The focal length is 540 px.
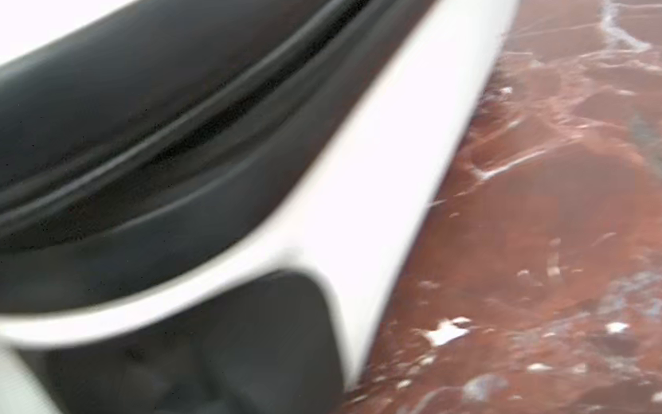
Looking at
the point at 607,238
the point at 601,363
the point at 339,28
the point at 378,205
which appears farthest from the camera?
the point at 607,238

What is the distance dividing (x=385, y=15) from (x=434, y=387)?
0.382ft

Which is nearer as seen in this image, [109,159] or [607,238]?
[109,159]

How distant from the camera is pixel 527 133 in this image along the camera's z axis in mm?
295

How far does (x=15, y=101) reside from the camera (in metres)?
0.056

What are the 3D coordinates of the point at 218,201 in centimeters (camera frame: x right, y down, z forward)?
(-1.8, -0.1, 8.4)

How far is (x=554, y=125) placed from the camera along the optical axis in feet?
0.973

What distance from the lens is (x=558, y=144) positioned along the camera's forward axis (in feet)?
0.936

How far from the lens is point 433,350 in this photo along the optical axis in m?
0.204

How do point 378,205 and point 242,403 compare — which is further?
point 378,205

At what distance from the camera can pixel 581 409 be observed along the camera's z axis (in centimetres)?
18.2

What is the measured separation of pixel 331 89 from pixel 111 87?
52mm

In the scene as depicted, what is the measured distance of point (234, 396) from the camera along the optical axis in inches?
4.77

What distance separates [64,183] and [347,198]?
84mm

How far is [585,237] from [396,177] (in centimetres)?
10.1

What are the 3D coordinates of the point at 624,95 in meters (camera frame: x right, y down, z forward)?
(0.138, -0.051, 0.307)

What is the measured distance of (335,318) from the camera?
14.0 centimetres

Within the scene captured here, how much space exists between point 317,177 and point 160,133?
4.9 centimetres

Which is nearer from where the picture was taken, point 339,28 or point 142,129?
point 142,129

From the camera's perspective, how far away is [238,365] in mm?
121

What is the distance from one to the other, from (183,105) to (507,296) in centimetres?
17.0

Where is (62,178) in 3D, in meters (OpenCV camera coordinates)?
(-0.035, -0.003, 0.064)

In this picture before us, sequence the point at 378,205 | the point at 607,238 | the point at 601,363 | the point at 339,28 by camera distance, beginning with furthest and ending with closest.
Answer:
1. the point at 607,238
2. the point at 601,363
3. the point at 378,205
4. the point at 339,28
